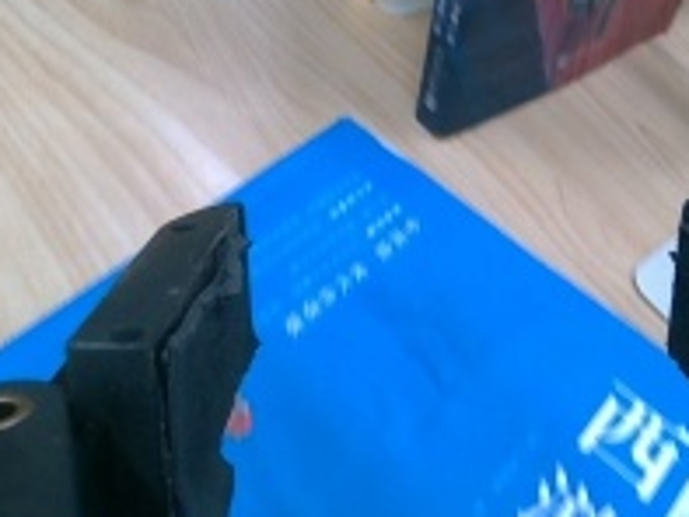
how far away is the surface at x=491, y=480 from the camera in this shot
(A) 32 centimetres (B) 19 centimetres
B
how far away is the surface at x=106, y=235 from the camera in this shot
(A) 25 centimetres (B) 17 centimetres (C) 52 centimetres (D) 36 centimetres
A
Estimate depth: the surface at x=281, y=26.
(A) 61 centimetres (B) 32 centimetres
B
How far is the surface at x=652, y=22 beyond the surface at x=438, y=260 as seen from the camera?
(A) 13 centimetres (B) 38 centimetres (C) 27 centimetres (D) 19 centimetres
A
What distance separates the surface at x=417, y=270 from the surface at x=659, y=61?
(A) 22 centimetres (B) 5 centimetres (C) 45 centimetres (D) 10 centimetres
A
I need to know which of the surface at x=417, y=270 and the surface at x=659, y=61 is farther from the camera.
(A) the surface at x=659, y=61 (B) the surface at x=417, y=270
A
